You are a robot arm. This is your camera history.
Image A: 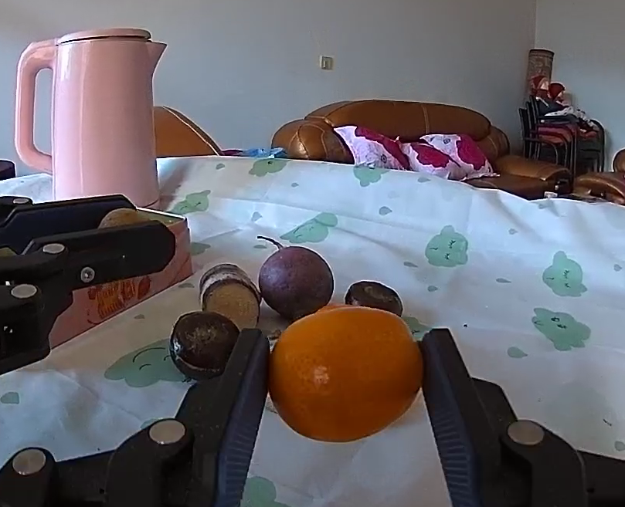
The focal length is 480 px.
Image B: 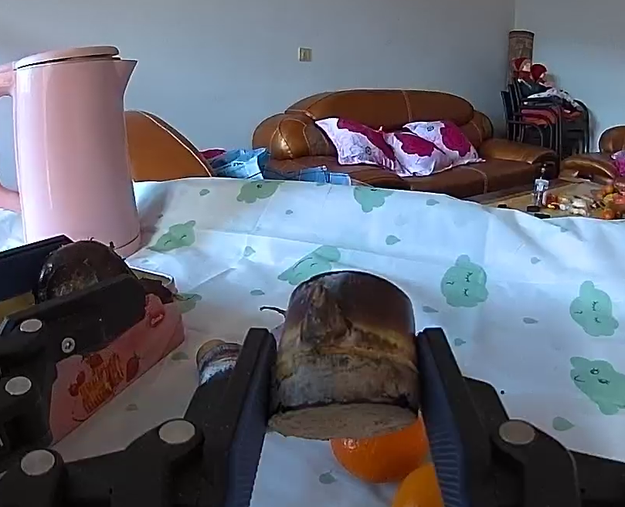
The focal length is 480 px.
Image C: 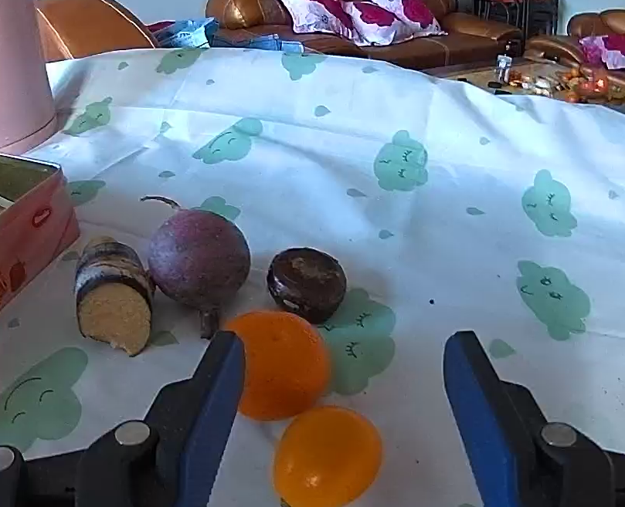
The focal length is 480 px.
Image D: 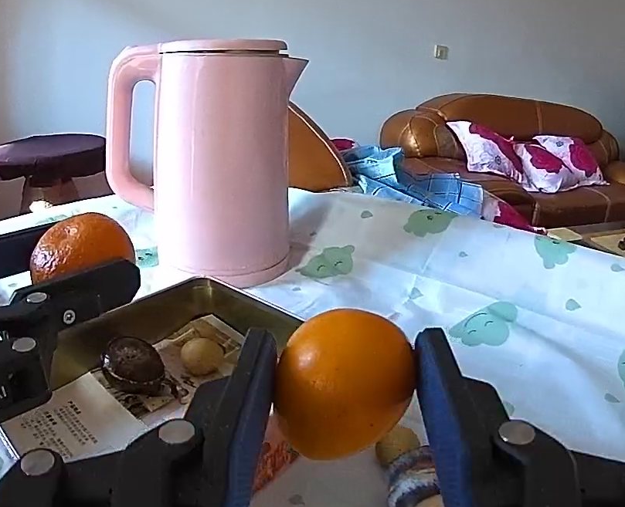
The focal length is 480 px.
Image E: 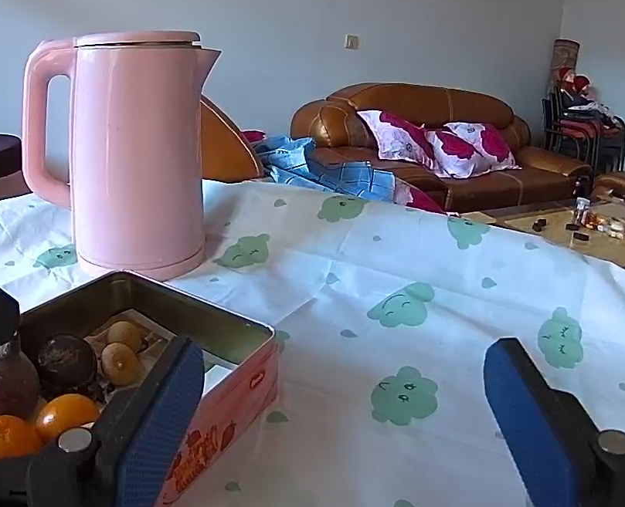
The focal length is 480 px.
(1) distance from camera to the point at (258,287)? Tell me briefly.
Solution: Somewhere near 0.43 m.
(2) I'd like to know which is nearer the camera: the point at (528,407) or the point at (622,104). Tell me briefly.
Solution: The point at (528,407) is closer.
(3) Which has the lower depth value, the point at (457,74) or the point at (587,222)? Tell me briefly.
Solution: The point at (587,222), it seems.
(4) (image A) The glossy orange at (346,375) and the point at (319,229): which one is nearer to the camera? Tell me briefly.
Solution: The nearer one is the glossy orange at (346,375).
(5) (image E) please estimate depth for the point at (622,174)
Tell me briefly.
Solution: Roughly 3.00 m from the viewpoint.
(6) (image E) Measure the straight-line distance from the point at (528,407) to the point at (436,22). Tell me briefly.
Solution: That's roughly 3.60 m.
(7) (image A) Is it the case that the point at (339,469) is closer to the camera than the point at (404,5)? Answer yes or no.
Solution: Yes
